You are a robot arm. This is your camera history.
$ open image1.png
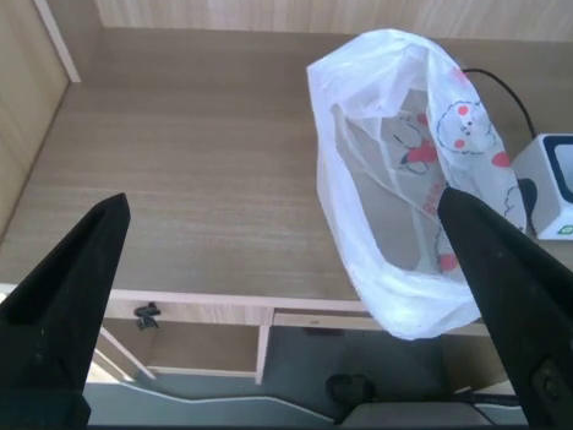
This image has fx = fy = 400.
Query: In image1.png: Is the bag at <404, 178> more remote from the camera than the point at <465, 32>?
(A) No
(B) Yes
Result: A
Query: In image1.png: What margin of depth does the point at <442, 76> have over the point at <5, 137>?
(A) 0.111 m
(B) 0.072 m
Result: B
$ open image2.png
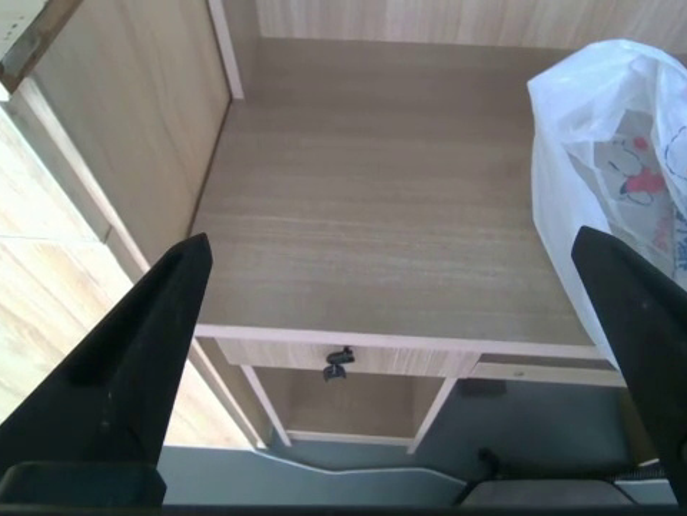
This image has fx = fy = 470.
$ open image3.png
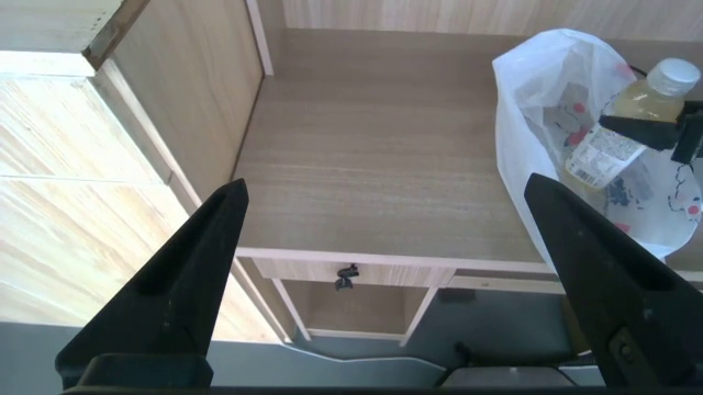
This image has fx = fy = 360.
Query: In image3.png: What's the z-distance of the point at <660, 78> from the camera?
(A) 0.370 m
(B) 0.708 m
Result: A
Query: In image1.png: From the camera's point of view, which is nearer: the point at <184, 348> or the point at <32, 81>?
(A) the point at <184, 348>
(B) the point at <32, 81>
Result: B
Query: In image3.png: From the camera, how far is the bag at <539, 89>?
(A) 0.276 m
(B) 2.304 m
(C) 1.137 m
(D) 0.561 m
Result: D
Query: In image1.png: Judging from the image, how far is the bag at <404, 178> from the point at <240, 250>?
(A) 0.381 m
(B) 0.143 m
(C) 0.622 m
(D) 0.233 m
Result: D
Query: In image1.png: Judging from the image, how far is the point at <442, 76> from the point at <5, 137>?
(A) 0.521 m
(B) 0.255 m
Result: A
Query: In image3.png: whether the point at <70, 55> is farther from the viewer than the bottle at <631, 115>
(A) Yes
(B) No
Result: B
